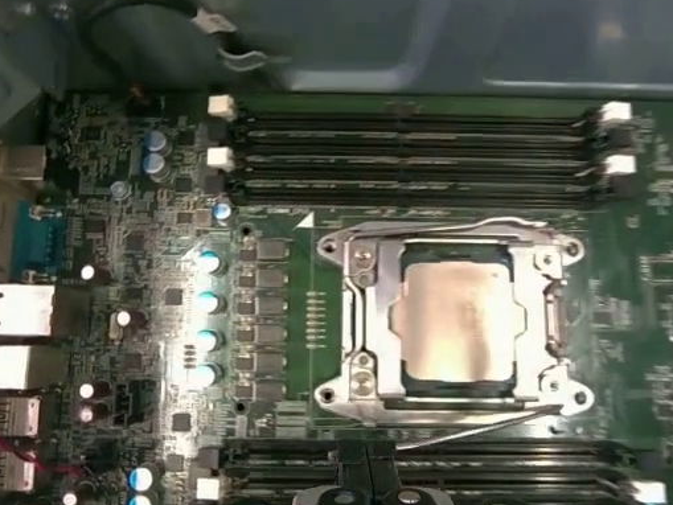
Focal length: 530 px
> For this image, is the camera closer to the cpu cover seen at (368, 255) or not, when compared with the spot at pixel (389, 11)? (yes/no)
no
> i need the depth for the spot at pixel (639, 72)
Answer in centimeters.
The camera is 19.8 cm from the spot at pixel (639, 72).
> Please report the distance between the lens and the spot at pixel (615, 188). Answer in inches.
About 7.6 in from the camera.
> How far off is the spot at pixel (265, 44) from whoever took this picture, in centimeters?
Roughly 18.7 cm from the viewpoint.
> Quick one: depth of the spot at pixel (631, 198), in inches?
Close to 8.2 in.
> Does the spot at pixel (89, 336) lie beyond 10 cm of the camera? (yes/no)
yes
